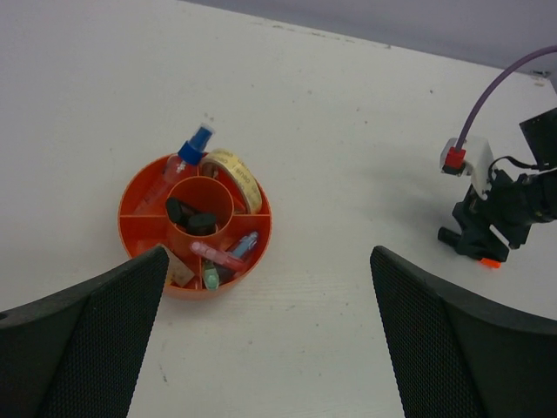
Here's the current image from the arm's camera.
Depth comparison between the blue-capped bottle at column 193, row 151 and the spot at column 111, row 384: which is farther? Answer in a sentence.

My answer is the blue-capped bottle at column 193, row 151.

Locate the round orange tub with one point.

column 131, row 186

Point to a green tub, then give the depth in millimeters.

There isn't a green tub in this view.

